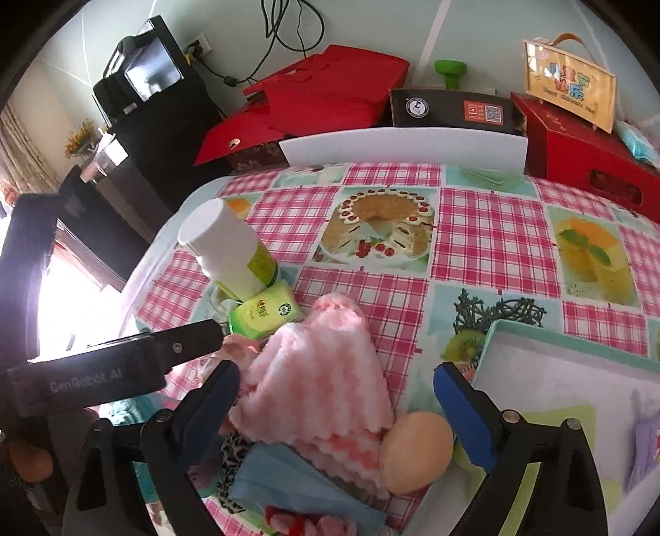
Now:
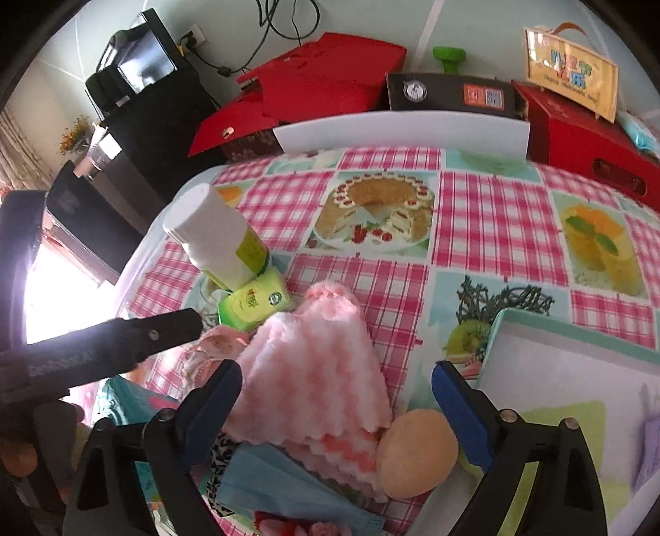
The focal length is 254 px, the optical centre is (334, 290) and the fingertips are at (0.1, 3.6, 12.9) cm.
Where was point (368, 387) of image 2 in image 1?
[372, 391]
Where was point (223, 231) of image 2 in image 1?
[235, 244]
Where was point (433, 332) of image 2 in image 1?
[432, 341]
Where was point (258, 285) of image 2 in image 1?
[267, 296]
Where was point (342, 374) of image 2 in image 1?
[348, 380]
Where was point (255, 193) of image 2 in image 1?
[263, 206]
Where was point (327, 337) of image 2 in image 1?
[335, 345]
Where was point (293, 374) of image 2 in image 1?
[304, 379]
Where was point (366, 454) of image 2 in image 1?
[370, 454]
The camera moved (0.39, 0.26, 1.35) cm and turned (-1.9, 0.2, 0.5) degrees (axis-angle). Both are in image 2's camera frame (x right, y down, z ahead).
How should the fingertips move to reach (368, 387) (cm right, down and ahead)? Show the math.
Match in image 1: (372, 391)
Lens distortion: small
With the camera's turn undone = (372, 391) rotated by (1.9, -0.2, -0.5) degrees = (371, 381)
Shift in y = 381 − 387 = -6 px, too small to triangulate
Estimated depth ≈ 12.9 cm
Right of the camera ≈ 1.8 cm
Down from the camera ≈ 5.2 cm
Offset = (right, down, depth) − fingertips = (1.8, 5.2, 12.9) − (0.1, 3.6, 12.9) = (1.7, 1.6, 0.0) cm
Would closing now pinch that exact spot? maybe
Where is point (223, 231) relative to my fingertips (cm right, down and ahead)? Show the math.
Match in image 1: (235, 244)
Lens distortion: too large to triangulate
Estimated depth ≈ 17.0 cm
Right of the camera ≈ -8.2 cm
Down from the camera ≈ -4.4 cm
Offset = (right, down, depth) − fingertips = (-8.2, -4.4, 17.0) − (0.1, 3.6, 12.9) = (-8.3, -8.0, 4.1) cm
Would closing now pinch that exact spot? no
